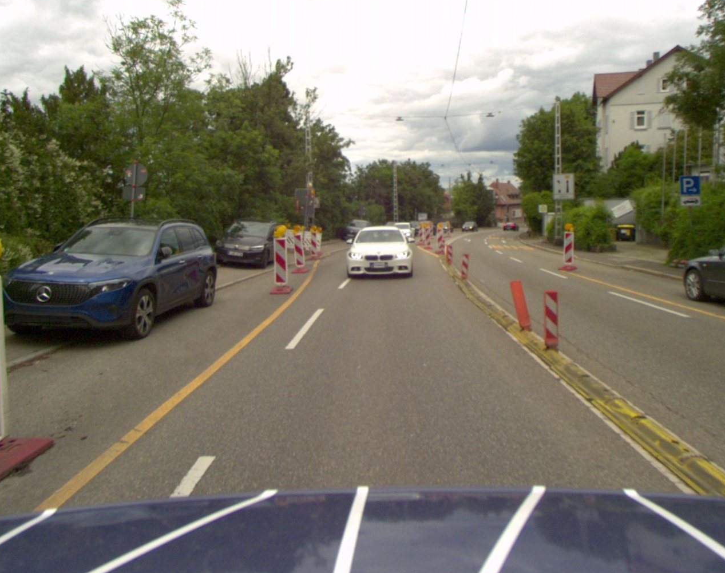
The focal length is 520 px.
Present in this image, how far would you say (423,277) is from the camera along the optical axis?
15.2 metres

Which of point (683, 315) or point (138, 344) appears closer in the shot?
point (138, 344)

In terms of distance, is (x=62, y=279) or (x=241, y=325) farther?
(x=241, y=325)

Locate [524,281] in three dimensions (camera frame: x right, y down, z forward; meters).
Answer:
(4.42, -0.18, 14.21)

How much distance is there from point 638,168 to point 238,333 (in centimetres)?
4467

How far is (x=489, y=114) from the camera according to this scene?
32.3m

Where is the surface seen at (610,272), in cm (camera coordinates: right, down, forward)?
(833, -53, 1743)

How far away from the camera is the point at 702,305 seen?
9.94 metres

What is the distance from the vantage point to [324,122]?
193ft

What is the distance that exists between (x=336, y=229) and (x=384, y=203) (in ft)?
104

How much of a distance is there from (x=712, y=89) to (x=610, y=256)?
11.7 m

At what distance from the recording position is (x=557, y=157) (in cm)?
4758

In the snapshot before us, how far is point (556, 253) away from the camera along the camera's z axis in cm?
2808

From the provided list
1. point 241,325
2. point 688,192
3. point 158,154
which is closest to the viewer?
point 241,325

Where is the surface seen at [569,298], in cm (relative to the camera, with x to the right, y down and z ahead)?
(448, 22, 1130)

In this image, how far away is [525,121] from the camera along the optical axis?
161 feet

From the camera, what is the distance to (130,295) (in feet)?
22.8

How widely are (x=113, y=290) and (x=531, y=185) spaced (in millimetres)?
48808

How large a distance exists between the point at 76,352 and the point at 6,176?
768 cm

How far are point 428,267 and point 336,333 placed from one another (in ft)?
36.9

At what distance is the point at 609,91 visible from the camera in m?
56.2

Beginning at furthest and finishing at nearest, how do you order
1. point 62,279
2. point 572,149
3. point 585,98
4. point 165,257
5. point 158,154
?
point 585,98 > point 572,149 > point 158,154 > point 165,257 > point 62,279

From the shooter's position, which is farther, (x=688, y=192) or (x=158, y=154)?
(x=158, y=154)
